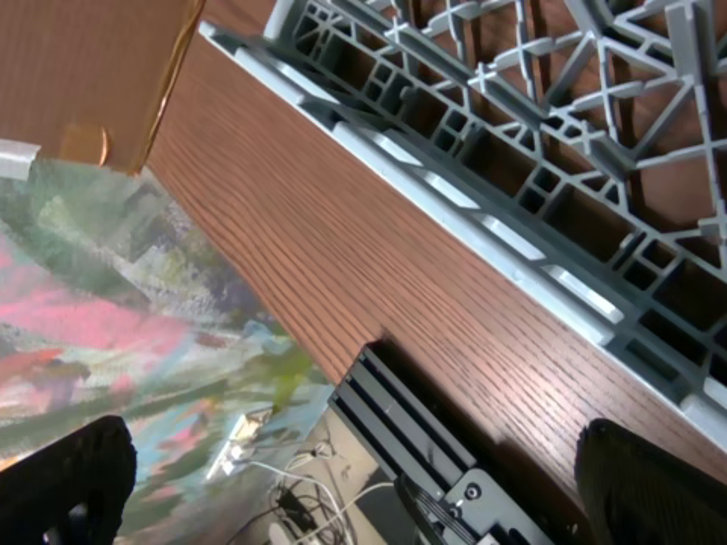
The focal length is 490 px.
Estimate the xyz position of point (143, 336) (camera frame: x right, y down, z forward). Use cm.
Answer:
(-34.0, 9.9, 74.8)

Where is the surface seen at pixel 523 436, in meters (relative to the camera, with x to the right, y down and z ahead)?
(0.097, 0.099, 0.299)

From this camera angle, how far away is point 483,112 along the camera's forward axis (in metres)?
0.297

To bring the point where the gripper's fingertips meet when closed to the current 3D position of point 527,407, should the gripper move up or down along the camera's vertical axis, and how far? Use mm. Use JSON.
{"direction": "down", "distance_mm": 48}

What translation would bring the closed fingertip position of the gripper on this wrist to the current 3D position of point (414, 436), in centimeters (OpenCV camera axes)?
(3.7, 7.3, 22.7)

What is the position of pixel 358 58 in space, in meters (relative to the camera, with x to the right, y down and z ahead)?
(-0.004, -0.155, 0.356)

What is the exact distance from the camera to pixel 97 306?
651 mm

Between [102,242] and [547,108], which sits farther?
[102,242]

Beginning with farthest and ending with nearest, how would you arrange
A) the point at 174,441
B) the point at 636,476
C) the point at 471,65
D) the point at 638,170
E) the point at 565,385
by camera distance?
1. the point at 174,441
2. the point at 471,65
3. the point at 565,385
4. the point at 638,170
5. the point at 636,476

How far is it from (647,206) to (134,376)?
2.556 ft

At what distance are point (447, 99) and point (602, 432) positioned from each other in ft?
0.843

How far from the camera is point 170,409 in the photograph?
0.928 meters

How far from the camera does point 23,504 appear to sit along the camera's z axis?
0.065 meters

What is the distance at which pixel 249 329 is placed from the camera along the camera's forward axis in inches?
36.31

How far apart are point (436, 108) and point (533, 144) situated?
0.071 m

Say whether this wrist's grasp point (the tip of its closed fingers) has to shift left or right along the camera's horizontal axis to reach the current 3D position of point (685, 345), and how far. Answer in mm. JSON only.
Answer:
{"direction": "right", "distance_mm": 156}

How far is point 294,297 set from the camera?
0.410 meters

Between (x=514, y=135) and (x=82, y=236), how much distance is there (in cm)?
50.5

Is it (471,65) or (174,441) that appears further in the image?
(174,441)

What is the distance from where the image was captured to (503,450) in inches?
12.09

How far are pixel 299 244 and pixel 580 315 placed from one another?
0.860 feet

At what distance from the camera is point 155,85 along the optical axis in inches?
19.87

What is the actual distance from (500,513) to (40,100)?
50.7 cm

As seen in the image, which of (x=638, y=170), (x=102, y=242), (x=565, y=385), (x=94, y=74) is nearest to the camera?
(x=638, y=170)

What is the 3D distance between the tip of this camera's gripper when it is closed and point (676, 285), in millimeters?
216

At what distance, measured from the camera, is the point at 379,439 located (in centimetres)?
33.8
